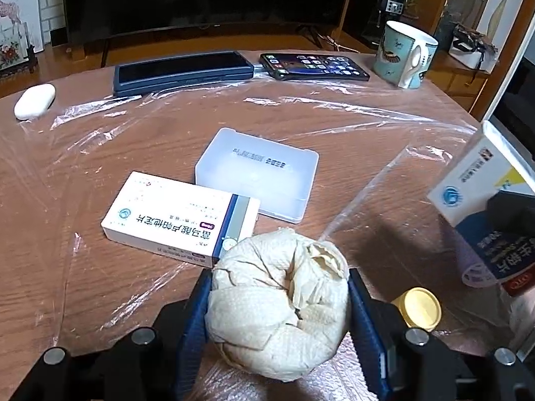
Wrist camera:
Of the mug and the crumpled beige tissue ball, nearest the camera position is the crumpled beige tissue ball.
The round wooden table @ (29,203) and the box differ in depth, and the closer of them is the box.
From the crumpled beige tissue ball @ (276,304) to the mug @ (405,54) it is forty centimetres.
The estimated width of the crumpled beige tissue ball is five centimetres.
Of the yellow bottle cap and the white earbud case, the one farther from the camera is the white earbud case.
